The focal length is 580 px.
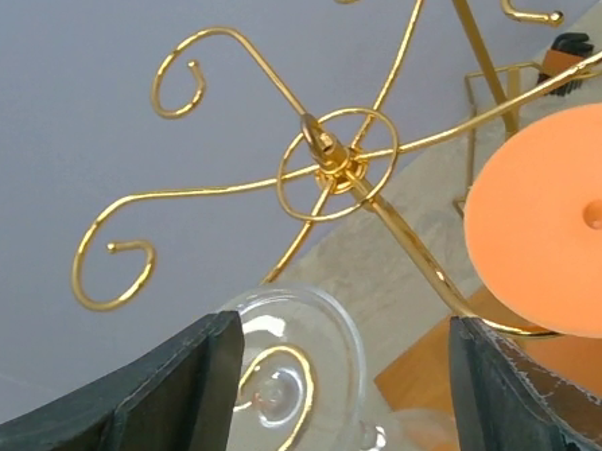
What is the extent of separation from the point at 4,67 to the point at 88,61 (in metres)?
0.056

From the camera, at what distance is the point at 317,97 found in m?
0.557

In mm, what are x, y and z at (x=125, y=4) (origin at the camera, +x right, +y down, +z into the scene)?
(-127, -163, 448)

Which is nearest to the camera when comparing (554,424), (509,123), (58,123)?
(554,424)

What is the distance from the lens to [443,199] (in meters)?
0.598

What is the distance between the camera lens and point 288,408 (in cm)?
17.4

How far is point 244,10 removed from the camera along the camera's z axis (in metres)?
0.482

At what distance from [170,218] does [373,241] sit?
0.687ft

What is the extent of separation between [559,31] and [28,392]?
67.8 cm

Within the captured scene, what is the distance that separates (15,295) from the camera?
1.839 feet

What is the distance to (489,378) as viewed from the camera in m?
0.102

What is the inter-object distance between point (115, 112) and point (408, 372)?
0.332 metres

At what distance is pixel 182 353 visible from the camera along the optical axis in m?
0.113

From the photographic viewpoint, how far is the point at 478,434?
111 mm

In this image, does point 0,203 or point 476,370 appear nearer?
point 476,370

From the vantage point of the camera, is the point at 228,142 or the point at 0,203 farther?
the point at 228,142

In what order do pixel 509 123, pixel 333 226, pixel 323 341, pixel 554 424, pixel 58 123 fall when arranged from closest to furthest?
1. pixel 554 424
2. pixel 323 341
3. pixel 58 123
4. pixel 509 123
5. pixel 333 226

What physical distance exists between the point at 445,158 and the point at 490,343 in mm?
533

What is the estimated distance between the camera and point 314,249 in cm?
66.4

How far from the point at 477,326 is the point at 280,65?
0.435 m

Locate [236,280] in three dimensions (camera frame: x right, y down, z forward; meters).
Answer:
(-0.069, 0.061, 0.658)

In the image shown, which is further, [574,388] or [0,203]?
[0,203]

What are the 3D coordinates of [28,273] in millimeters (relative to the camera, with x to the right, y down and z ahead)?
(-242, 44, 554)
